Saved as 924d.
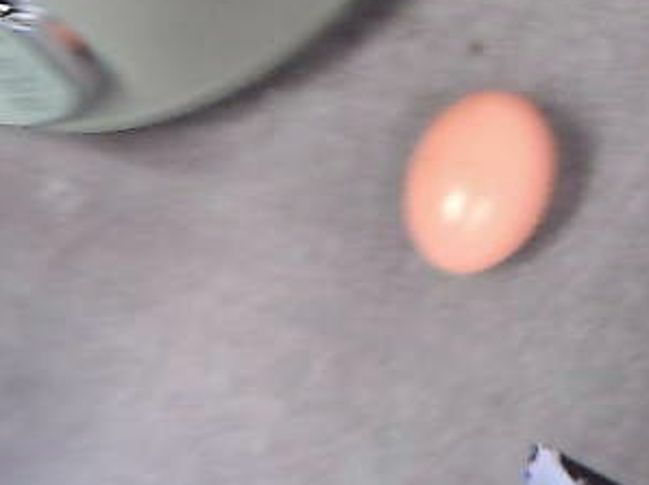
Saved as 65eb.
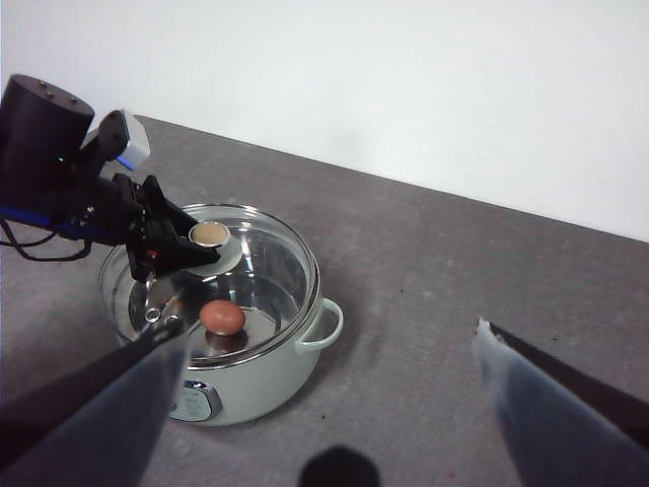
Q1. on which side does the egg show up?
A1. Left

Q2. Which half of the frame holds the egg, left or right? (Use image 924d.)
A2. Right

